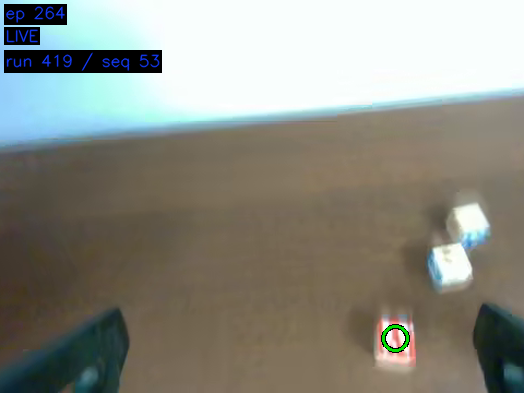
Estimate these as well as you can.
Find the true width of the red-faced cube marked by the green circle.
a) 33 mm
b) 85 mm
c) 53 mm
a)
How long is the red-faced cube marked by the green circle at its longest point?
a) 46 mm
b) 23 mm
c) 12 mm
a)
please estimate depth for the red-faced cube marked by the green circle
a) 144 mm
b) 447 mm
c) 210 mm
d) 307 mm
d)
